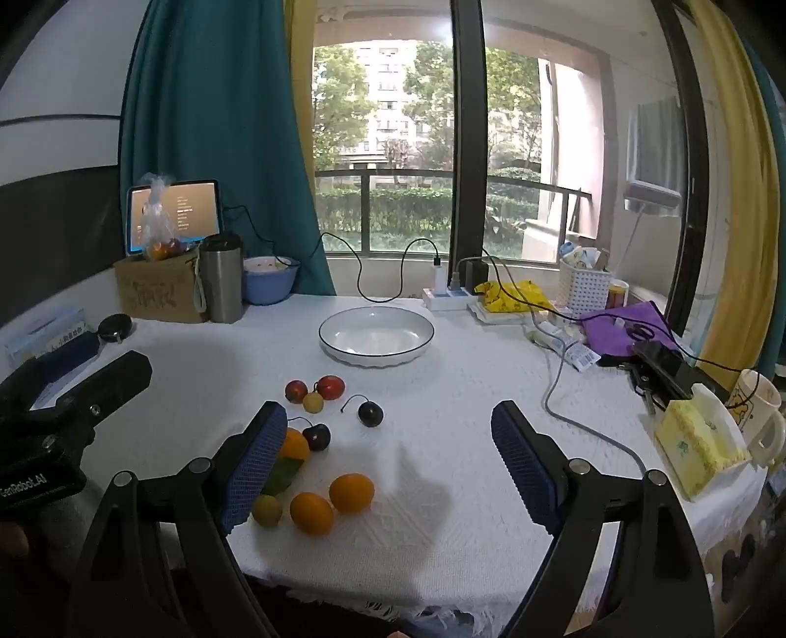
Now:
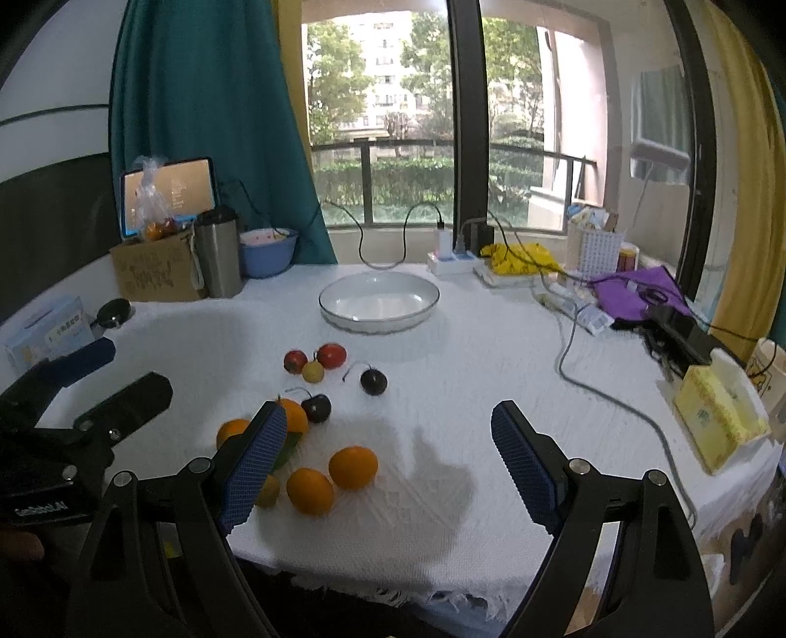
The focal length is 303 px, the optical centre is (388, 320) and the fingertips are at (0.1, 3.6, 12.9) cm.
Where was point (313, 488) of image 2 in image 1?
[314, 511]
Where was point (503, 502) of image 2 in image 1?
[490, 523]
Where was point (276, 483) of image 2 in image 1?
[279, 504]
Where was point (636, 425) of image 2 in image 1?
[617, 457]
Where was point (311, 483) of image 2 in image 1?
[312, 506]
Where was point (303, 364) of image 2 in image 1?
[304, 395]
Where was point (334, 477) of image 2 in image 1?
[334, 501]
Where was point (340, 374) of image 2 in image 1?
[339, 405]
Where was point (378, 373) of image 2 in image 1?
[374, 406]
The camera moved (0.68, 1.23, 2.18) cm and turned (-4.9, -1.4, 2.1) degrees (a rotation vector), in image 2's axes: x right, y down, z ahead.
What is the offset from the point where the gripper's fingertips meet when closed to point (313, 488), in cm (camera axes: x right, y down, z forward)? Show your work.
In image 1: (314, 511)
Lens distortion: significant, but it mostly cancels in the depth
Corrected for the turn = (314, 511) rotated by (4.9, 1.4, -2.1) degrees = (331, 478)
Shift in x = 331 - 313 = 18 px
Pixels from centre = 331 - 388 = -57 px
Depth = (focal length · move right - pixels from centre · move ahead) / shift = (303 · 0.68 - (-57) · 2.18) / 18 = (206.04 - (-124.26)) / 18 = 330.3 / 18 = 18.4 cm
Right of the camera ≈ -5.3 cm
Down from the camera ≈ 11.8 cm
From the fingertips = (right, down, depth) - fingertips = (-5.3, 11.8, 18.4) - (0.1, 3.6, 12.9) = (-5.4, 8.2, 5.5) cm
Between the fingers? no
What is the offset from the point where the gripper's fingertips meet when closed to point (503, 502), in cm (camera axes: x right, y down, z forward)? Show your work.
In image 1: (490, 523)
Lens distortion: too large to triangulate
Depth ≈ 18.4 cm
Right of the camera ≈ 8.5 cm
Down from the camera ≈ 13.6 cm
From the fingertips = (right, down, depth) - fingertips = (8.5, 13.6, 18.4) - (0.1, 3.6, 12.9) = (8.4, 10.0, 5.5) cm
Between the fingers? no
